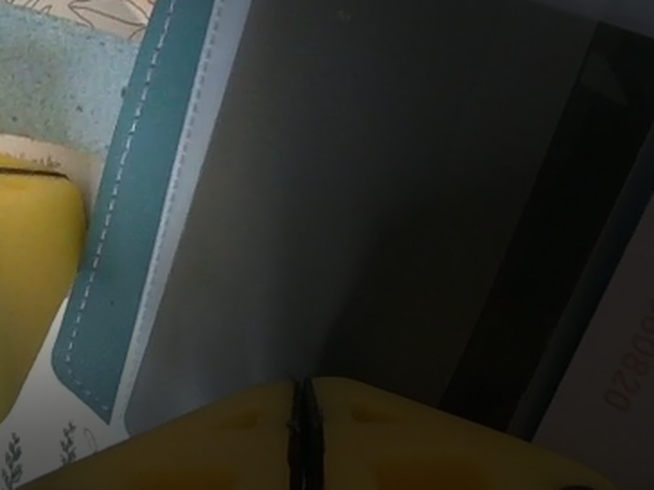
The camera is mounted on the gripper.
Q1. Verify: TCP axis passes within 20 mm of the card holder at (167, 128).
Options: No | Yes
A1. No

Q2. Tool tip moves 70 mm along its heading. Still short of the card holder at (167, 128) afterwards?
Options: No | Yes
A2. No

